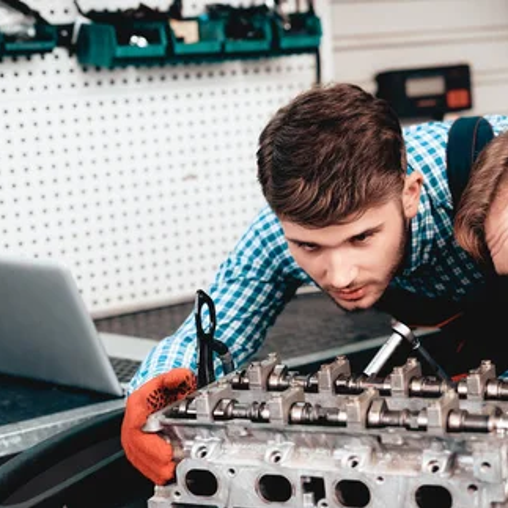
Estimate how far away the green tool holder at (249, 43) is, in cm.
259.8
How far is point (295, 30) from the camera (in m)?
2.670
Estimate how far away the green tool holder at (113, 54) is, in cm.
243.6
